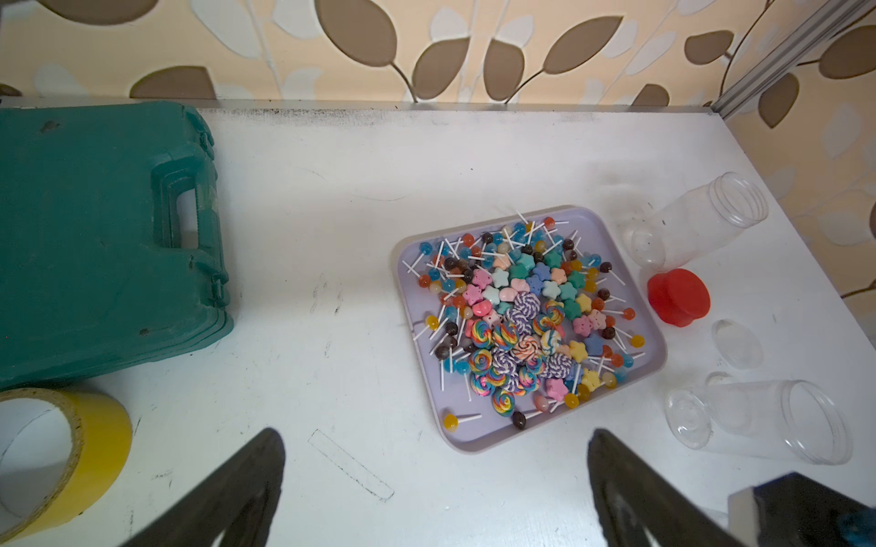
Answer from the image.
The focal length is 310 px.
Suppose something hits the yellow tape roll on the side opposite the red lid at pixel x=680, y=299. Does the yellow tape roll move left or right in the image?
Right

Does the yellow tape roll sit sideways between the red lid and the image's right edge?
No

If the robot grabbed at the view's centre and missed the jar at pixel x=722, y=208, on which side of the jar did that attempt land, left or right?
Left

